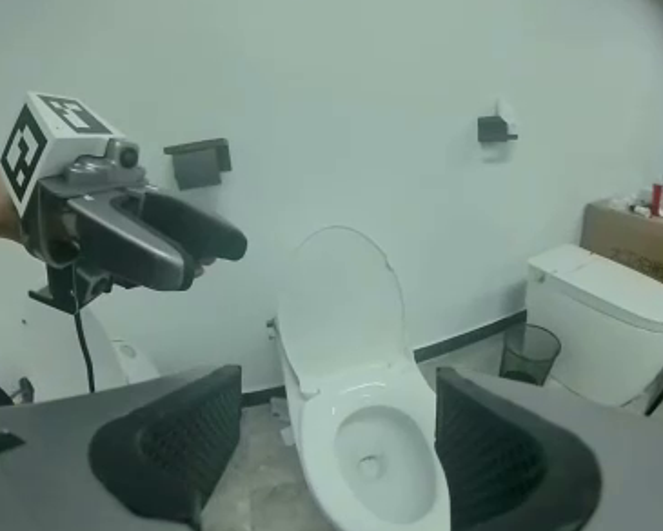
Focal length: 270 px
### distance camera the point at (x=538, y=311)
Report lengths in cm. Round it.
roughly 103 cm

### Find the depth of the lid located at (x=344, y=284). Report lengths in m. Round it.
roughly 0.73 m

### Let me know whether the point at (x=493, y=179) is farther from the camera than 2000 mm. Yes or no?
no

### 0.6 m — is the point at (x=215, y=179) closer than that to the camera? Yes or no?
no

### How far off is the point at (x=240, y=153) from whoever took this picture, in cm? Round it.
roughly 81 cm

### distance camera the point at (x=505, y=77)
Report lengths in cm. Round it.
roughly 88 cm

